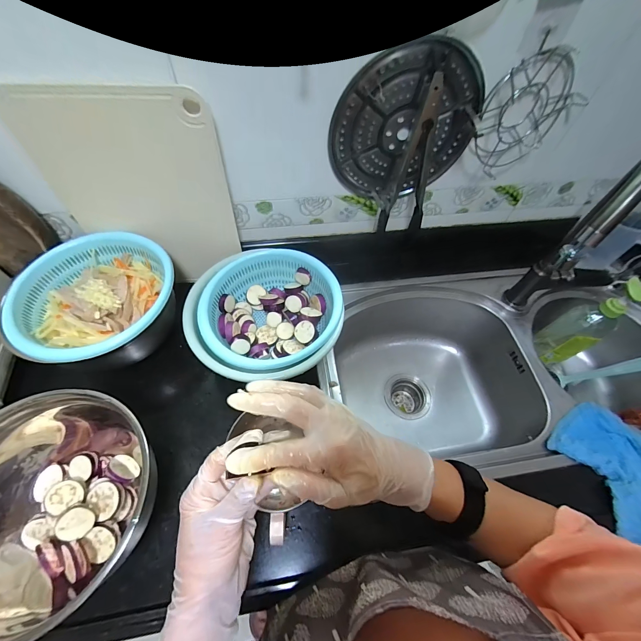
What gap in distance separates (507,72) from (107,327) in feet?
2.189

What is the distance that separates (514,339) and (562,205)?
312 mm

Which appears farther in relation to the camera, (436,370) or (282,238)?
(436,370)

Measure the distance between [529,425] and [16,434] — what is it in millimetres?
818

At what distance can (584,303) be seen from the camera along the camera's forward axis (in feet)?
2.115

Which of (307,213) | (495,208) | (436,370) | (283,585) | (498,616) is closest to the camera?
(498,616)

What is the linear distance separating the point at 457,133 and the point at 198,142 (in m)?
0.393

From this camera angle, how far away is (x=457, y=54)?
0.391m

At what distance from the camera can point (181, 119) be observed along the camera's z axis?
1.310 ft

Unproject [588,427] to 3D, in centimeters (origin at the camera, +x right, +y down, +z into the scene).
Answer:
(44.4, 17.8, 51.3)

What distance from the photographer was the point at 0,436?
0.395 meters

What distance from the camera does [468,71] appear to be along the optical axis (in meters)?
0.413

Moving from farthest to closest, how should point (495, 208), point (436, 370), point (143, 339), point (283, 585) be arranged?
point (436, 370) > point (495, 208) > point (143, 339) > point (283, 585)

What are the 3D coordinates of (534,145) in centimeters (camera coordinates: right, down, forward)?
(35.7, -29.3, 51.8)

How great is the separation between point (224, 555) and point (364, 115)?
534 mm

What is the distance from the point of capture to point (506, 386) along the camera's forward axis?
2.131ft

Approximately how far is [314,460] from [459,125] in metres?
0.522

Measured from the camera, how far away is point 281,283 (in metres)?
0.585

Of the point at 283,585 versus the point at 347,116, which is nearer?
the point at 283,585

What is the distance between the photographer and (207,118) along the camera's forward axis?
40.3 centimetres

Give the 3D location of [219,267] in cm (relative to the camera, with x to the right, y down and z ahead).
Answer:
(-17.4, -9.1, 53.6)

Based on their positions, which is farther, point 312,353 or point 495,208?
point 495,208

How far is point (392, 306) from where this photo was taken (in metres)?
0.786
